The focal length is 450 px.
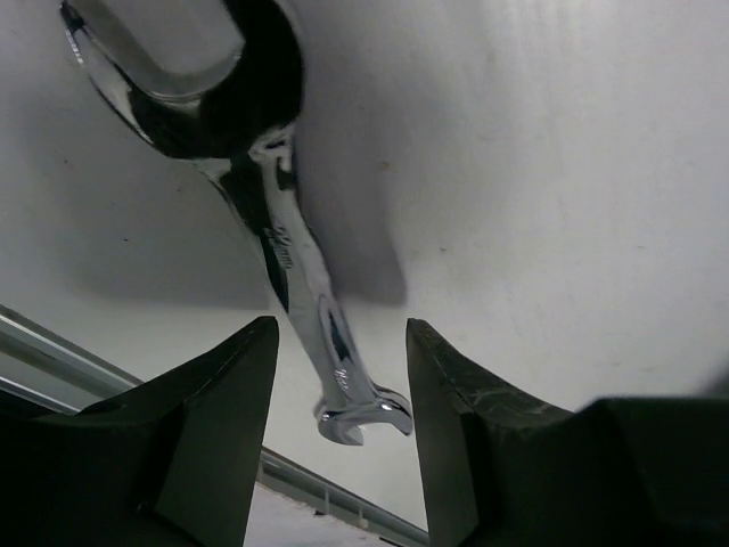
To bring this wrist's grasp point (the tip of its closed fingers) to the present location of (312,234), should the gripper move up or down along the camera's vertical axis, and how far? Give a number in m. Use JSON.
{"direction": "up", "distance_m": 0.029}

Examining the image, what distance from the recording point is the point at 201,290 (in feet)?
0.48

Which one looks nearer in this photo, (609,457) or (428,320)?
(609,457)

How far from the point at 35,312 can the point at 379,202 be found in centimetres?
12.6

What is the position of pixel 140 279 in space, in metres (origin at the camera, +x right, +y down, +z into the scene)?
(-0.069, 0.001, 0.142)

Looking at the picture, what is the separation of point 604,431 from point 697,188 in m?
0.12

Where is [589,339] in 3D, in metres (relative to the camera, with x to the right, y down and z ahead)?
(0.094, 0.025, 0.180)

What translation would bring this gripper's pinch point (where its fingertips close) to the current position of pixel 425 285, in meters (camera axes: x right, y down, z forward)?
(0.029, -0.014, 0.000)

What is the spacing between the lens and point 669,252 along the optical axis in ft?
0.47

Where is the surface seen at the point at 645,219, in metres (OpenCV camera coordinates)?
(0.086, -0.017, 0.131)

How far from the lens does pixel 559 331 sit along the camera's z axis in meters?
0.17

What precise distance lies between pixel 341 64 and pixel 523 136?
1.87 inches

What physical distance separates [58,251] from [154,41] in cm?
7.7

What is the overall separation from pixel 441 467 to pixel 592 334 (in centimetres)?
12.0

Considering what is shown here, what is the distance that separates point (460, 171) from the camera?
11.5 centimetres

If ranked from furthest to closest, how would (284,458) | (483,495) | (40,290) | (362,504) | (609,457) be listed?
(362,504) > (284,458) > (40,290) > (483,495) > (609,457)

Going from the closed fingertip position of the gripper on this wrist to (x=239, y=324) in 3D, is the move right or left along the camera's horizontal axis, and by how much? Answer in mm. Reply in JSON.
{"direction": "left", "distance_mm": 37}

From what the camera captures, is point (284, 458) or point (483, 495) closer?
point (483, 495)

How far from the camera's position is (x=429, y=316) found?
16.3cm

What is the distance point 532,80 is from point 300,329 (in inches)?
4.25

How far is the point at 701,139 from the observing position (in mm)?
111

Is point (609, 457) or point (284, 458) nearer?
point (609, 457)

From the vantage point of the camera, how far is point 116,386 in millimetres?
202

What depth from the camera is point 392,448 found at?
26.3 centimetres

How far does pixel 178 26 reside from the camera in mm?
85

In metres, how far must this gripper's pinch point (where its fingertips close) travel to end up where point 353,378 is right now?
0.05

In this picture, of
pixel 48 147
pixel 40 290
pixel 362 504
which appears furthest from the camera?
pixel 362 504
